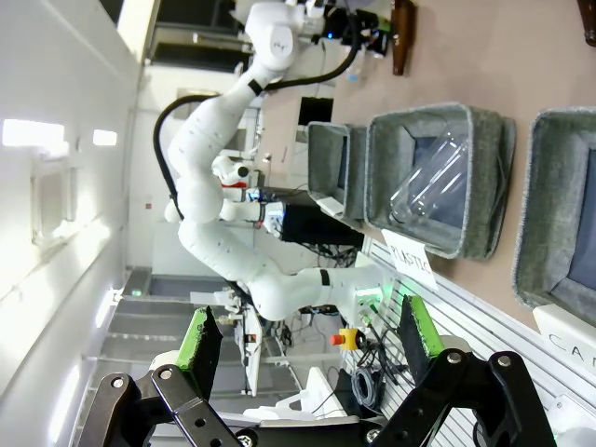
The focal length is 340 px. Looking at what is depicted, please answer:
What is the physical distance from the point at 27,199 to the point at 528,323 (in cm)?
282.5

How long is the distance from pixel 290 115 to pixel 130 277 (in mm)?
4222

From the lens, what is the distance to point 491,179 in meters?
0.422

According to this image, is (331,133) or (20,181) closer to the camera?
(331,133)

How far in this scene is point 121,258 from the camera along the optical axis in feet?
16.162

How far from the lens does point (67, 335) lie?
267.7cm

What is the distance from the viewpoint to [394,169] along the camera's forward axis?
681mm

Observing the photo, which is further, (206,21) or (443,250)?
(206,21)

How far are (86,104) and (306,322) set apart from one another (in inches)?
133.90

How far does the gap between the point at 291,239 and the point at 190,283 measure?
11.939 feet

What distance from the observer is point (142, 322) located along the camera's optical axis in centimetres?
406.4

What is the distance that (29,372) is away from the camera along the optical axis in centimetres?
182.7

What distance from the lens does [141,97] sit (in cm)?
510.4

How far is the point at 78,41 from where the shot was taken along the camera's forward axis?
2456mm

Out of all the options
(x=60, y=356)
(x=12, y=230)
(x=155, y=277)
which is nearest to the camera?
(x=12, y=230)

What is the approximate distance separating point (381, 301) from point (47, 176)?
9.120 ft

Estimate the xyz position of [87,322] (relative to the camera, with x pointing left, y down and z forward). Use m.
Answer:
(2.392, 1.049, 3.245)

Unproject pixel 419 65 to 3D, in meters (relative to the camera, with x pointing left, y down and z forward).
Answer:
(-0.264, -0.357, 0.647)

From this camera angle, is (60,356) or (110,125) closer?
(60,356)

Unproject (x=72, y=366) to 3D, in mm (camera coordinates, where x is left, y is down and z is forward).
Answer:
(2247, 1356, 2664)

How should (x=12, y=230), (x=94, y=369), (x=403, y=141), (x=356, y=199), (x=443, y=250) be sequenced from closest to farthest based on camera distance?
(x=443, y=250)
(x=403, y=141)
(x=356, y=199)
(x=12, y=230)
(x=94, y=369)

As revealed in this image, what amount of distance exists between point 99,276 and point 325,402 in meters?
3.801

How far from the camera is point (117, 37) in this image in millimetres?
3594
